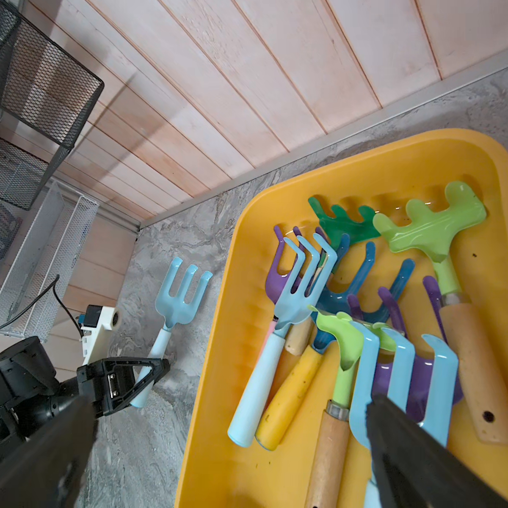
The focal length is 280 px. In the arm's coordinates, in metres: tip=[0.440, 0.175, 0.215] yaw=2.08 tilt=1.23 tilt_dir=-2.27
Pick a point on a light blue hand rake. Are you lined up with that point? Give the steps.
Light blue hand rake: pixel (177, 311)
Where the gripper would land if lowered straight down: (427, 443)
Offset right in the picture ≈ -0.305 m
Offset up in the picture ≈ 0.183 m
Picture right, in the arm's axes = (cos(yaw), sin(yaw)) = (cos(2.08), sin(2.08)) = (-0.487, 0.873)
Picture up, in the arm's axes = (-sin(yaw), cos(yaw)) = (-0.873, -0.487)
Move = offset right · picture right + offset up · picture up = -0.305 · (-0.487, 0.873) + 0.183 · (-0.873, -0.487) = (-0.011, -0.355) m
Goal = tip + move = (0.440, 0.175) + (-0.011, -0.355) = (0.429, -0.180) m
Length of the move = √((-0.011)² + (-0.355)²) = 0.355 m
Lined up (within 0.02 m)? 0.355 ≥ 0.02, so no
